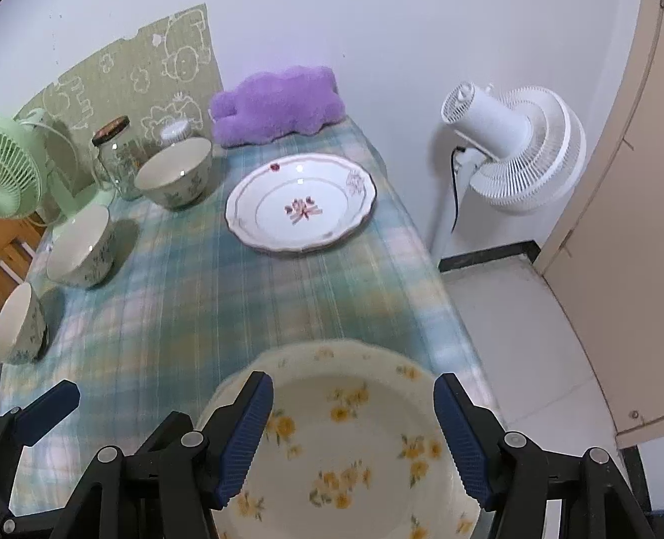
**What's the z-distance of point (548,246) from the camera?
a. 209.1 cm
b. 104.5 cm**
b

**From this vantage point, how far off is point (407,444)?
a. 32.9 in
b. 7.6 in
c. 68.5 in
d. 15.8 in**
b

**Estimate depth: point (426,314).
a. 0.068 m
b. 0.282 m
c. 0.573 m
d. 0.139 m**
b

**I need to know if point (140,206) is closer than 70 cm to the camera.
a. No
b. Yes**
b

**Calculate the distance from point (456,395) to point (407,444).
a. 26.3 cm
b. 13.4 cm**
b

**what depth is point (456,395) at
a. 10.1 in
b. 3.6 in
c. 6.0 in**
b

